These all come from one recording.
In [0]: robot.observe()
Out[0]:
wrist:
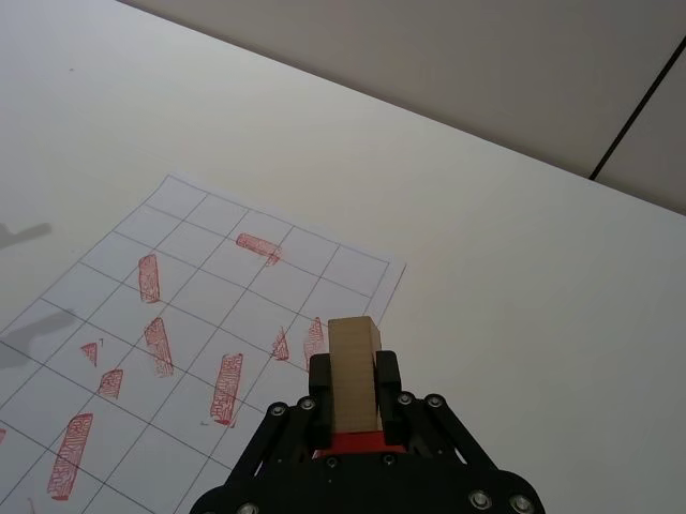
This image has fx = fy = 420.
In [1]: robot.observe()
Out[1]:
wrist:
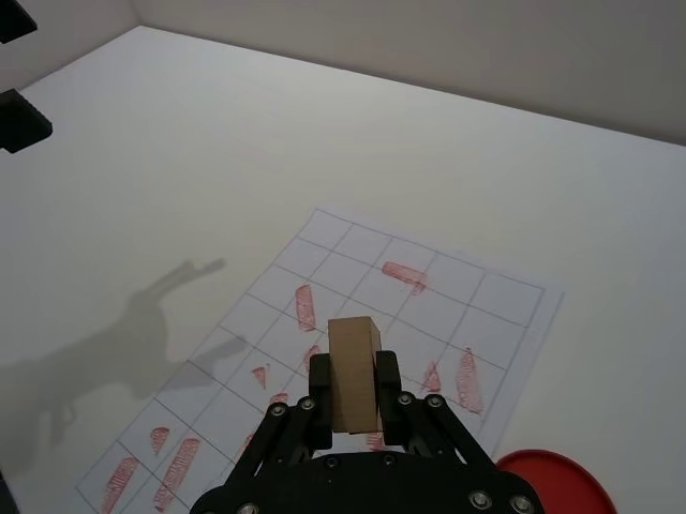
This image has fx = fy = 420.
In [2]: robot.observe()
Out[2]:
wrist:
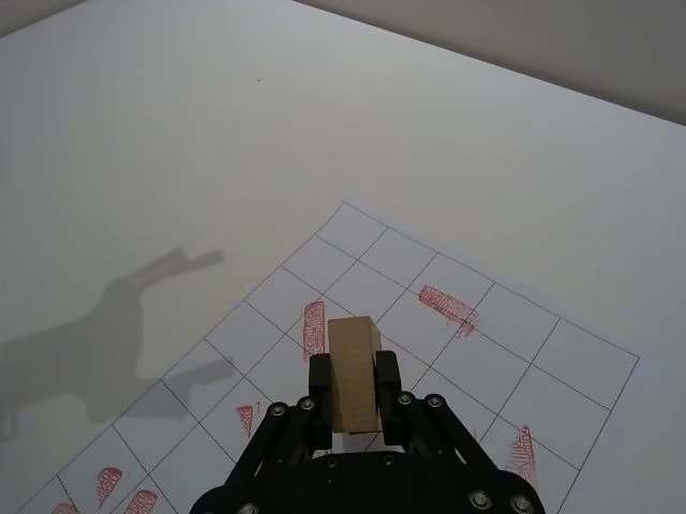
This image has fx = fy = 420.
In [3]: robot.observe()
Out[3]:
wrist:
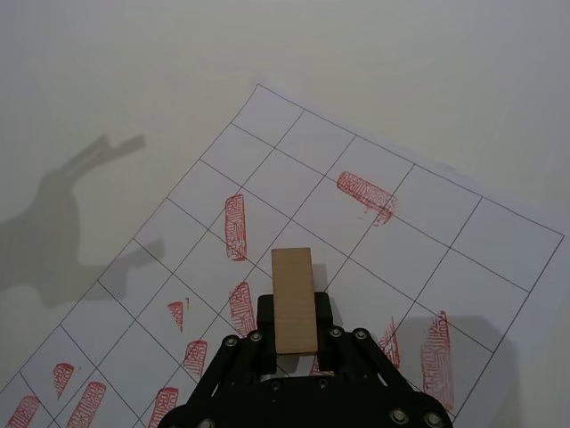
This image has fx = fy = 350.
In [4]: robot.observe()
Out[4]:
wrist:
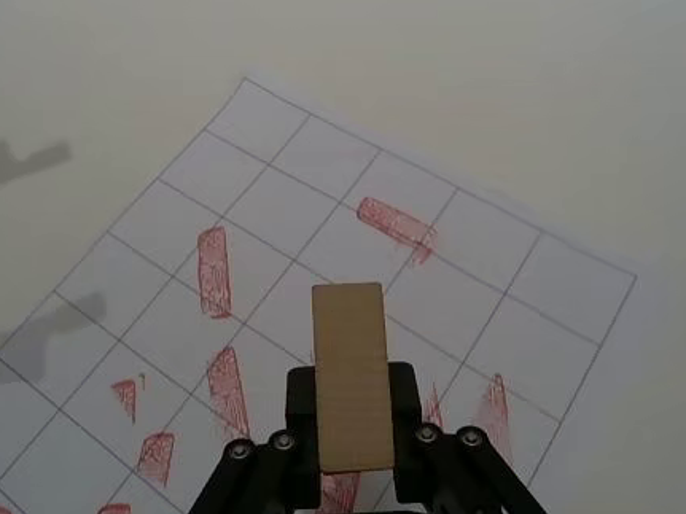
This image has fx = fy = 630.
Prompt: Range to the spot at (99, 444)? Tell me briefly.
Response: Maybe 23.1 centimetres.

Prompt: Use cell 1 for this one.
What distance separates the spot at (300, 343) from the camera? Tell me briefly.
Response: Looks like 29.5 centimetres.

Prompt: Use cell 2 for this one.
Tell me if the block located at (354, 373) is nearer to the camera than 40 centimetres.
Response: Yes

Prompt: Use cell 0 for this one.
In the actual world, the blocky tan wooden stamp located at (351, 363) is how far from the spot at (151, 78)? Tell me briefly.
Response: Close to 37.6 centimetres.

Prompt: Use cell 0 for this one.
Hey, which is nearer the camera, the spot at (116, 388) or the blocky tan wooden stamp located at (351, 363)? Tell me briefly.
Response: The blocky tan wooden stamp located at (351, 363), it seems.

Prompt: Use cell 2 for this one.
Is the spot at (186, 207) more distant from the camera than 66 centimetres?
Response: No

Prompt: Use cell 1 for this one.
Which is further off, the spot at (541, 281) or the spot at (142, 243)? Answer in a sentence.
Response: That's the spot at (142, 243).

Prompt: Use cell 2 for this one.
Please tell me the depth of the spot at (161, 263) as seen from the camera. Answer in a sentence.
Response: The camera is 29.0 centimetres from the spot at (161, 263).

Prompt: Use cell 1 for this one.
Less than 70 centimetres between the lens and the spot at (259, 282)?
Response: Yes

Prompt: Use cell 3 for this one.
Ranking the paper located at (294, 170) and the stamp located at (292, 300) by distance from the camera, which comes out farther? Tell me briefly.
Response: The paper, I'd say.

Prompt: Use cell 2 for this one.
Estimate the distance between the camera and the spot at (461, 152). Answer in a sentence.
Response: The spot at (461, 152) sits about 30.2 centimetres away.

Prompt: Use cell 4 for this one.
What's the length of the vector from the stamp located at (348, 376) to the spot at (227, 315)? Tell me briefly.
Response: roughly 10.3 centimetres

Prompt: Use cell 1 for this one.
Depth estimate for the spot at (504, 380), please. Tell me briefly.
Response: Roughly 25.3 centimetres from the viewpoint.

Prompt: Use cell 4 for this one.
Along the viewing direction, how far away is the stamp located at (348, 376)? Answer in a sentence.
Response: It's roughly 15.7 centimetres from the lens.

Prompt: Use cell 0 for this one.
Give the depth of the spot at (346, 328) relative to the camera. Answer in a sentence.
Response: I'd estimate 17.3 centimetres.

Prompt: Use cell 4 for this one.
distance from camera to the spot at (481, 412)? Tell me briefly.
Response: Depth: 22.6 centimetres.

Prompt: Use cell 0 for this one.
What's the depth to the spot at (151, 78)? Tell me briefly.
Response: Roughly 40.9 centimetres.

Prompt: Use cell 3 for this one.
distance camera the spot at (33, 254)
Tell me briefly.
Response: 23.0 centimetres or so.

